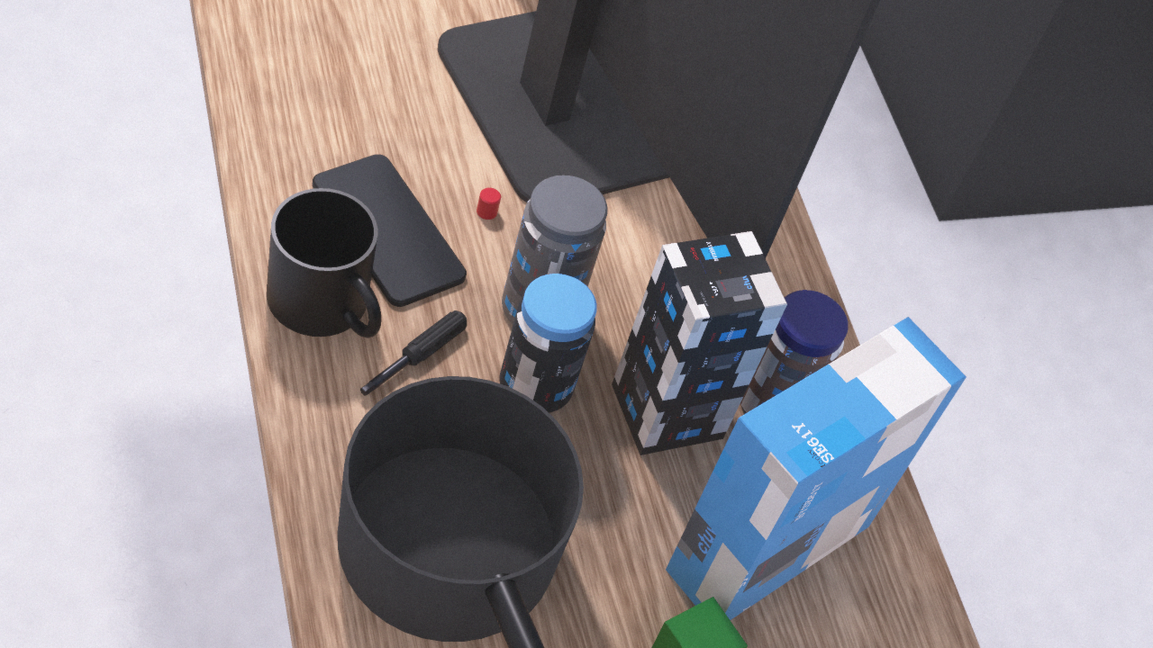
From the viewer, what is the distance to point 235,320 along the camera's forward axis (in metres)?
2.425

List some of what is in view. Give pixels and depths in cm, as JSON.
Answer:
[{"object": "jar", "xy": [556, 236], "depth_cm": 131.2}, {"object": "box", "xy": [696, 341], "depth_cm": 124.7}]

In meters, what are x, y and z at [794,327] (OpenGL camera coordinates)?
(0.167, -0.002, -1.322)

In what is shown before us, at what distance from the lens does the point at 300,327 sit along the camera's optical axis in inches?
53.89

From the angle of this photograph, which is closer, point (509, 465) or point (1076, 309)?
point (509, 465)

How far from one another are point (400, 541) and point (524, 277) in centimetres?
23.3

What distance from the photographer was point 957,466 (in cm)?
251.2

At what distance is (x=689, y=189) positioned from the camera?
4.556 ft

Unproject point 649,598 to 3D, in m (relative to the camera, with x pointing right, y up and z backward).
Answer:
(0.055, -0.206, -1.294)

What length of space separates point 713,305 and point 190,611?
115.3cm

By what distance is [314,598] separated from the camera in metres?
1.243

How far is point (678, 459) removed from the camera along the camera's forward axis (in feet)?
4.503

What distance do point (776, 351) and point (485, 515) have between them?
25.7cm

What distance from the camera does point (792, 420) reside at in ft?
3.764

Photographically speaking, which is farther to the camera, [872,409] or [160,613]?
[160,613]

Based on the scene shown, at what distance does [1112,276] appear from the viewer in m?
2.795

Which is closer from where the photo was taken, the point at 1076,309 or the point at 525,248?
the point at 525,248

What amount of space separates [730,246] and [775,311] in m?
0.060
